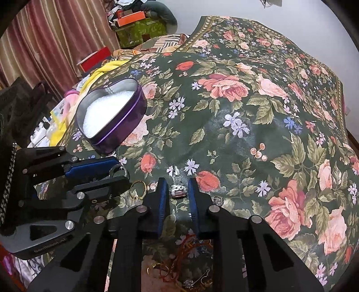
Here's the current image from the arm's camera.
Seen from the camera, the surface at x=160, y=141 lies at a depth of 149 mm.
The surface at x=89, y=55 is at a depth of 779 mm.
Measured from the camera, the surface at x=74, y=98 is 459 mm away.
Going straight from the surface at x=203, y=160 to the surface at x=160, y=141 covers 51 mm.
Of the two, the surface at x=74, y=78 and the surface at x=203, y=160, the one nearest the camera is the surface at x=203, y=160.
